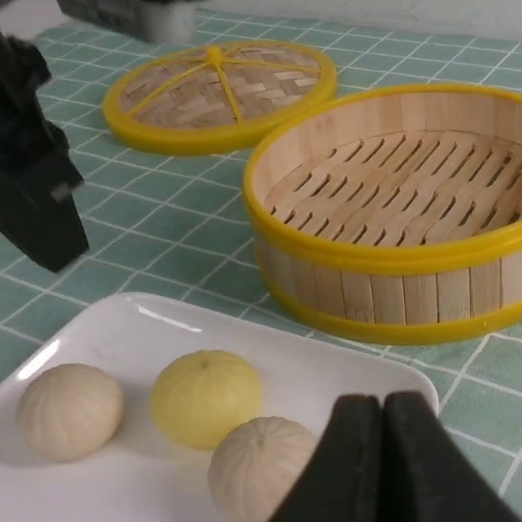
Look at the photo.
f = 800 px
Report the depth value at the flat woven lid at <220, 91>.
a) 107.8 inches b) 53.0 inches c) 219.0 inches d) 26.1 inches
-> d
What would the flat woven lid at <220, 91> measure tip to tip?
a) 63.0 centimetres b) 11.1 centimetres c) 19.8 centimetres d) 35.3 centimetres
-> c
